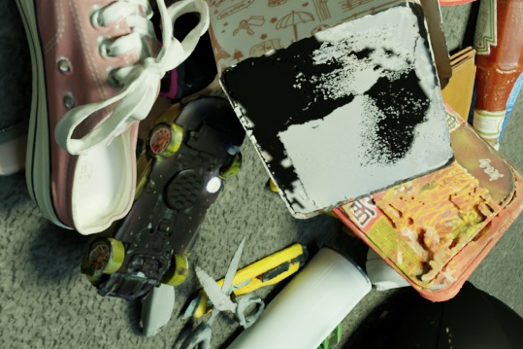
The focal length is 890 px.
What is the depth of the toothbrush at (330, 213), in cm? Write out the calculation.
Edges: (266, 183), (356, 233)
Actual size across the view ≈ 10.0 cm
Size in the image = √((356 - 266)² + (233 - 183)²) = 103 px
Distance from the camera = focal length · actual size / size in the image = 890 · 10.0 / 103 = 86.4 cm
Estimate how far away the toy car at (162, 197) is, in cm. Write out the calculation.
Edges: (222, 97), (115, 297)
Actual size across the view ≈ 15.3 cm
Size in the image = √((222 - 115)² + (297 - 97)²) = 227 px
Distance from the camera = focal length · actual size / size in the image = 890 · 15.3 / 227 = 60.0 cm
